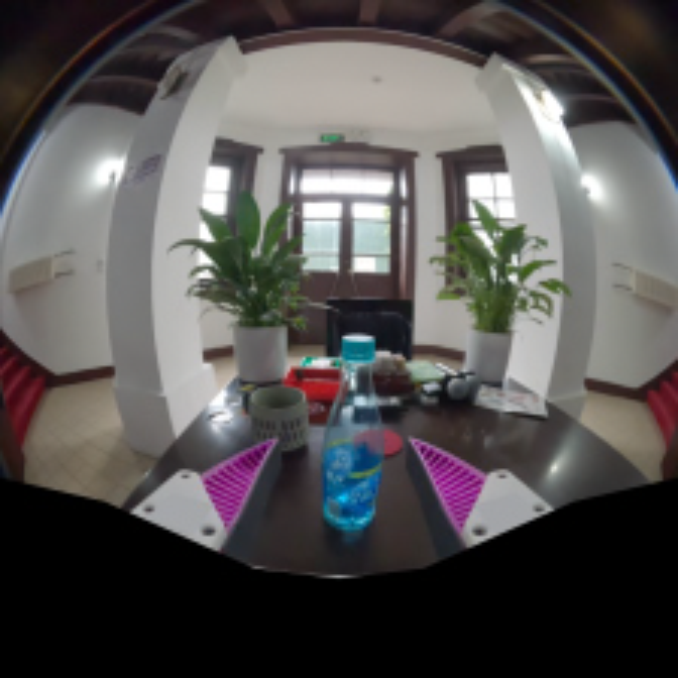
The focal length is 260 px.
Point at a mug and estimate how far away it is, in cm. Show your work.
Pixel: (279, 413)
Opposite edges: (252, 417), (307, 417)
Apparent span = 307 − 252 = 55 px
Physical span ≈ 8.9 cm
Depth = focal length × physical span / apparent span = 260 × 8.9 / 55 = 42.1 cm
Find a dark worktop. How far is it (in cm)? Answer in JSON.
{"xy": [516, 455], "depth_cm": 36.6}
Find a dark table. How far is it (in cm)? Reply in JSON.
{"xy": [304, 522], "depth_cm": 26.6}
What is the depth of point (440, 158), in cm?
302.3
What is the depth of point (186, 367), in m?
1.374
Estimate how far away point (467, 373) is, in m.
0.658
